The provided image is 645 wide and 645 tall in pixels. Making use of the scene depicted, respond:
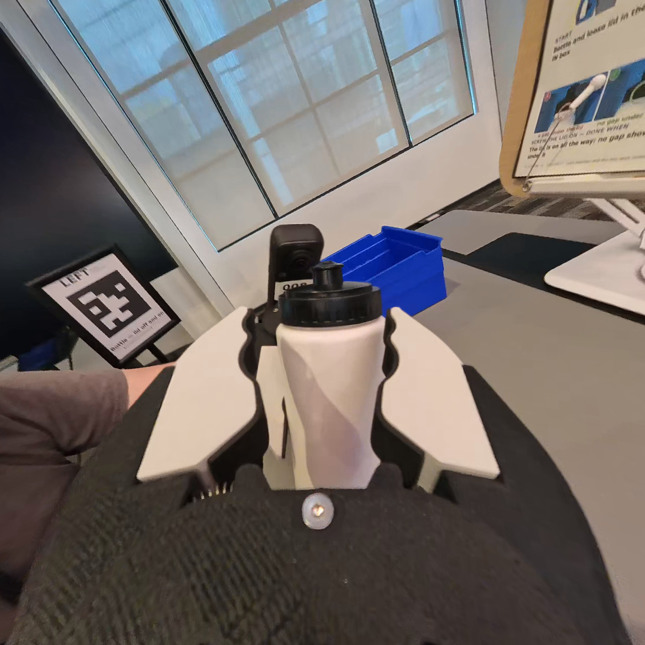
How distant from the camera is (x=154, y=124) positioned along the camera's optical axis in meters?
2.332

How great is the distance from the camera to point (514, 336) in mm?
325

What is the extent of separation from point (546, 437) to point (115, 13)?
136.88 inches

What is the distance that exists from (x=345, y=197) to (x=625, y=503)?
2.961 metres

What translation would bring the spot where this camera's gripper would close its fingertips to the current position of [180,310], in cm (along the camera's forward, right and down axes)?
(254.2, -140.4, -11.2)

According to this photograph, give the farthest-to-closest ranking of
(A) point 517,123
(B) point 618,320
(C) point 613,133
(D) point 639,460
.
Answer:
(A) point 517,123, (B) point 618,320, (C) point 613,133, (D) point 639,460

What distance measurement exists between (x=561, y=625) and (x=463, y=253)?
58.7cm

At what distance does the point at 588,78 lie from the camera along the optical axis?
251mm

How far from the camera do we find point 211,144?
96.91 inches

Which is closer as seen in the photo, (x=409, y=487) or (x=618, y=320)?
(x=409, y=487)

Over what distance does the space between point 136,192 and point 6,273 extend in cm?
144.2

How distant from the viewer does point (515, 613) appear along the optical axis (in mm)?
39

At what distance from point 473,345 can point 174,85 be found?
311.4cm

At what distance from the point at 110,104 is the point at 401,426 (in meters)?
3.259

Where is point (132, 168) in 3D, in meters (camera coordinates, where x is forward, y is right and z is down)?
(2.342, -1.644, -1.333)

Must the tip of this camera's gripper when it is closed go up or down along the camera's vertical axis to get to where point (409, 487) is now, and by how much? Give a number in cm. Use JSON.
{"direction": "down", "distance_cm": 4.9}

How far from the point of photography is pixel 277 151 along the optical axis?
2.581 m

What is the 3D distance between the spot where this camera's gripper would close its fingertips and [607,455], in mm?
245

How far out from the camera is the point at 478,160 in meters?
2.871

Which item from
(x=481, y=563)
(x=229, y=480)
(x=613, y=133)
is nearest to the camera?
(x=481, y=563)

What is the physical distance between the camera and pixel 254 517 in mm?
49

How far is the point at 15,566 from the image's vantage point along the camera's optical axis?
0.941 ft

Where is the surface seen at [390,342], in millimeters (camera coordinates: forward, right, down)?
(102, 26, 7)

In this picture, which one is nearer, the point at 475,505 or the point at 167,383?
the point at 475,505

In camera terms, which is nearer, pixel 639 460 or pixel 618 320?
pixel 639 460

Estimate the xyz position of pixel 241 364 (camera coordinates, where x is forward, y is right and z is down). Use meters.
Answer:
(0.092, -0.027, 0.014)

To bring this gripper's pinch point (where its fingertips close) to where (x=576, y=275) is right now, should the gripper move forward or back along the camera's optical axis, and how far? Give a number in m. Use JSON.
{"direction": "forward", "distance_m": 0.208}
